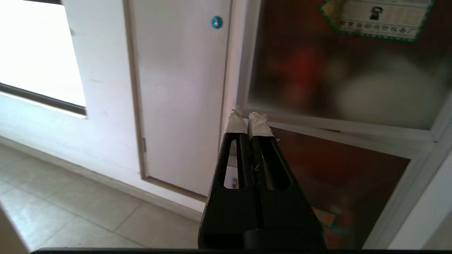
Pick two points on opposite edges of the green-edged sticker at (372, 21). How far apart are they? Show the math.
True size ≈ 22.0 cm
Endpoints: (327, 21), (425, 21)
Apparent size = 425 - 327 = 98 px
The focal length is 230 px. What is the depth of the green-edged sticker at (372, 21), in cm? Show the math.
Distance = focal length * true size / apparent size = 230 * 22.0 / 98 = 51.6 cm
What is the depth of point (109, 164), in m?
1.638
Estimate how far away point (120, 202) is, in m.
1.601
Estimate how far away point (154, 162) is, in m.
1.504
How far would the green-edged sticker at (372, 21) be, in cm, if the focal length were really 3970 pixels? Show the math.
Distance = focal length * true size / apparent size = 3970 * 22.0 / 98 = 891.2 cm
